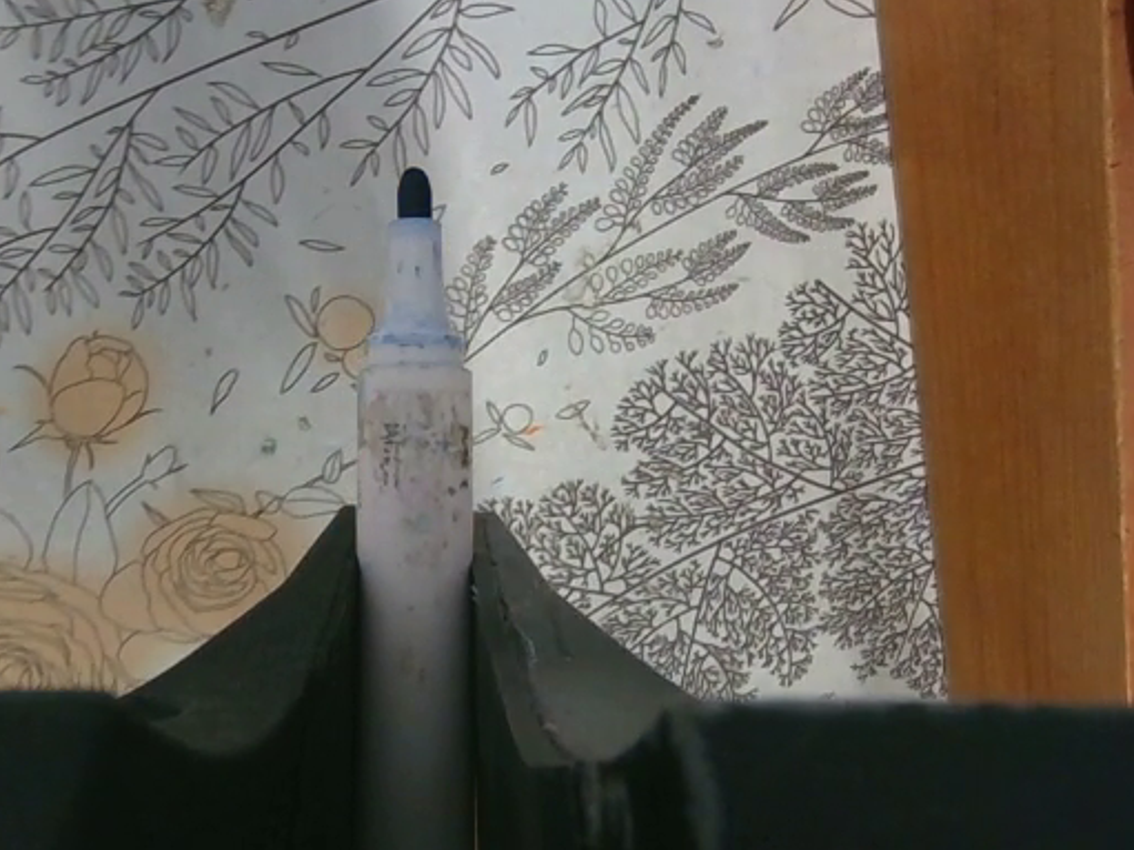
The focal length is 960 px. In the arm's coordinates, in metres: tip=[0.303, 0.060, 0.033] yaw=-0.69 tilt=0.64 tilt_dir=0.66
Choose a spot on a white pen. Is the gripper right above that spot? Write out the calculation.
White pen: pixel (418, 385)
Going straight down, the gripper lands at: (418, 534)
Gap right in the image ≈ -0.004 m
Gap up in the image ≈ 0.029 m
Image right, in the arm's axes = (cos(yaw), sin(yaw)) = (cos(-0.69), sin(-0.69)) = (0.771, -0.637)
Image up, in the arm's axes = (-sin(yaw), cos(yaw)) = (0.637, 0.771)
Move = gap right × image right + gap up × image up = -0.004 × (0.771, -0.637) + 0.029 × (0.637, 0.771) = (0.015, 0.025) m
New position = tip + move = (0.303, 0.060) + (0.015, 0.025) = (0.318, 0.085) m
Length of the move = √(0.015² + 0.025²) = 0.029 m
Lined up (within 0.02 m)? 0.029 ≥ 0.02, so no
